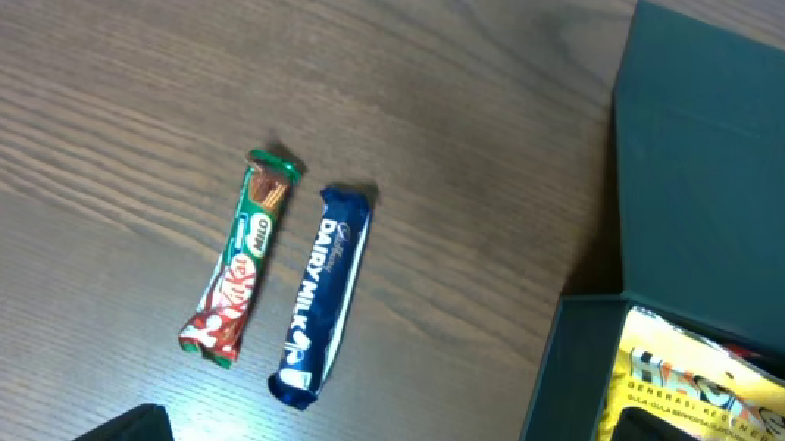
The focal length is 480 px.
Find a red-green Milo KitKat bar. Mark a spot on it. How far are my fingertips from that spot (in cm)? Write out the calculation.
Where the fingertips would meet: at (382, 431), depth ≈ 9.5 cm
Red-green Milo KitKat bar: at (209, 335), depth ≈ 30.0 cm
Ahead = object depth - fingertip depth = 30.0 - 9.5 = 20.5 cm
Right of the fingertips ≈ -11.1 cm
Down from the fingertips ≈ 1.2 cm
Total distance = sqrt(ahead^2 + right^2 + down^2) = sqrt(20.5^2 + (-11.1)^2 + 1.2^2) = 23.3 cm
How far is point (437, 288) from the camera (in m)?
0.337
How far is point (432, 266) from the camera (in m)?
0.338
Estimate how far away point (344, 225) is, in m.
0.309
